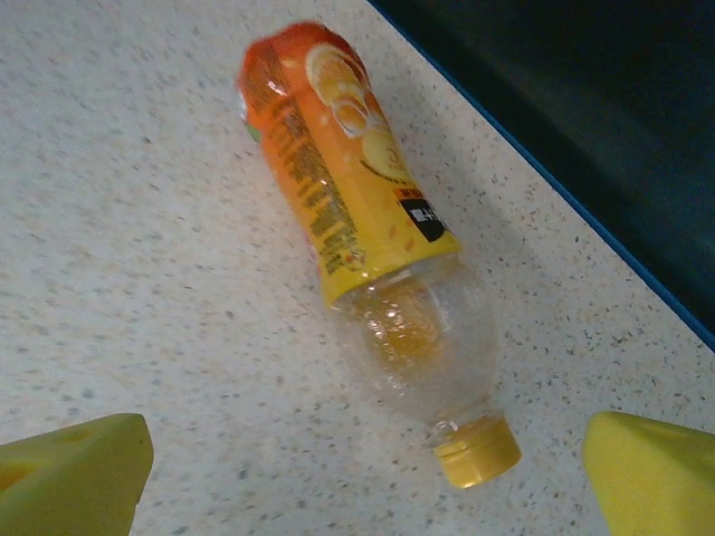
depth of the point at (620, 399) - 8.3 inches
the point at (460, 45) z distance from camera - 10.4 inches
depth to the point at (541, 189) - 9.7 inches
deeper of the point at (264, 259) and the point at (83, 34) - the point at (83, 34)
the point at (143, 243) depth estimate - 8.6 inches
distance from camera to the point at (551, 152) - 10.1 inches
